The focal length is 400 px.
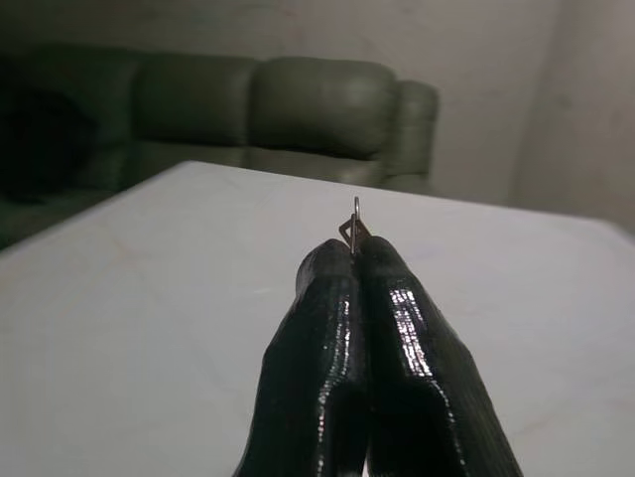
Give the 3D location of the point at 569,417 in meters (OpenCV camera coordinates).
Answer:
(0.169, 0.122, 0.268)

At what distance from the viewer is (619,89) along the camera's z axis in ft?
2.903

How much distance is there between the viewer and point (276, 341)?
6.6cm

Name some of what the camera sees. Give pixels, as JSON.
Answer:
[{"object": "thin metal hook", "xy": [355, 225]}]

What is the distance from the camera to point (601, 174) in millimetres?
914

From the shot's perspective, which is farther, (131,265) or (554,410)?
(131,265)

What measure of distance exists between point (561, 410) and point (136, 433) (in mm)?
274

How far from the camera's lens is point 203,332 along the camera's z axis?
12.51 inches

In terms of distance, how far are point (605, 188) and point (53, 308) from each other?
103.8 cm

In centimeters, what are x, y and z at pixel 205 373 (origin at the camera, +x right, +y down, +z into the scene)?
(-7.7, 9.6, 28.0)

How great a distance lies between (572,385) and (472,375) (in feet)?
0.989

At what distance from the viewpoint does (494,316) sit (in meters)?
0.373

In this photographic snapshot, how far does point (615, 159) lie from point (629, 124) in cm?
7.4

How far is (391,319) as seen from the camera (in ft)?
0.215

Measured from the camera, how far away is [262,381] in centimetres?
6.3

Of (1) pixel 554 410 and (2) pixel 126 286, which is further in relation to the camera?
(2) pixel 126 286

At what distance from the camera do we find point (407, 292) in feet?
0.228
